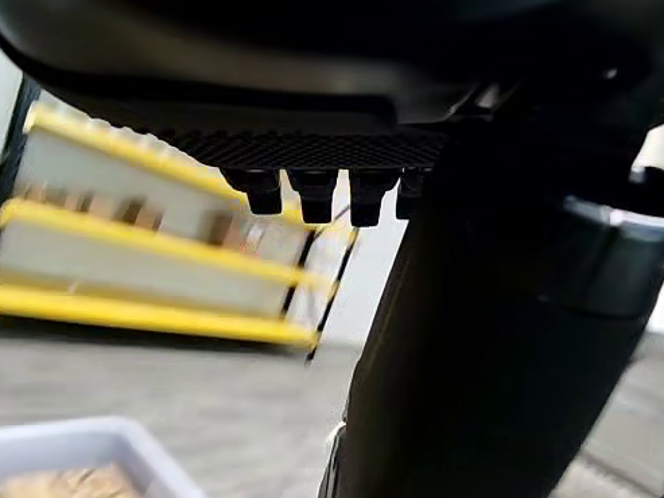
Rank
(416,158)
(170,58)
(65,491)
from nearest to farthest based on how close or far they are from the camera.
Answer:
(170,58), (416,158), (65,491)

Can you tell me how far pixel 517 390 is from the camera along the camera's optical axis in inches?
2.55

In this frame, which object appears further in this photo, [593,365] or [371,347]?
[371,347]

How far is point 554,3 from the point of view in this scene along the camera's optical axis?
43 millimetres

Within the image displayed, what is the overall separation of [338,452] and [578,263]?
7.1 centimetres

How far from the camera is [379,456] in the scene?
0.264 feet

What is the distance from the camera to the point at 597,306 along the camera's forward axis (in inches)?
2.29

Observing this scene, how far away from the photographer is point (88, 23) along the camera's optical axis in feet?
0.154

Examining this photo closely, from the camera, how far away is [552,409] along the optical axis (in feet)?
0.214

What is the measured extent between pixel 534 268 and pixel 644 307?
0.056 feet

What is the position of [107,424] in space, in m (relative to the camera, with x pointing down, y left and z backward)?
(0.257, 0.330, -0.605)

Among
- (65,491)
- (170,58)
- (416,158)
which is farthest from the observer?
(65,491)

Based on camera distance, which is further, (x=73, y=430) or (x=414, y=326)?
(x=73, y=430)

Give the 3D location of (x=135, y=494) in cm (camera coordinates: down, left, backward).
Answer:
(32.5, 26.1, -54.6)

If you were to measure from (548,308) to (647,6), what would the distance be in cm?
3.9

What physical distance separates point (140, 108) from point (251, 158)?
0.098 ft

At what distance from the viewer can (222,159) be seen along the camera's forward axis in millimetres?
90

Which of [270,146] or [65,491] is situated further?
[65,491]

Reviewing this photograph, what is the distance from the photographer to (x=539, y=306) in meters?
0.060

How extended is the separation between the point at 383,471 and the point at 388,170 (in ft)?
0.231

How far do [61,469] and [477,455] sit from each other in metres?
0.666

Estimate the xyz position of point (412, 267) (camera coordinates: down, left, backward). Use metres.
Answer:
(0.003, -0.014, -0.070)

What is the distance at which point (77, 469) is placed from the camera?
563mm
